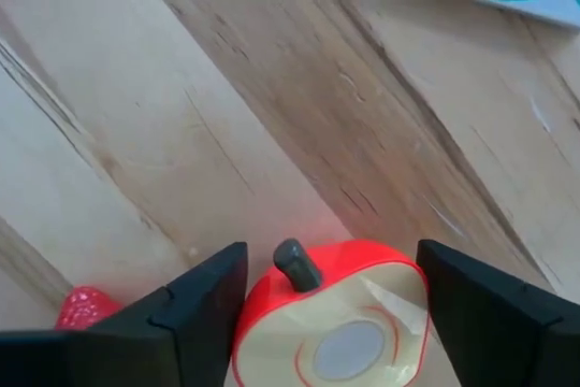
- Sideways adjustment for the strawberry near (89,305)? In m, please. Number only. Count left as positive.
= +0.083
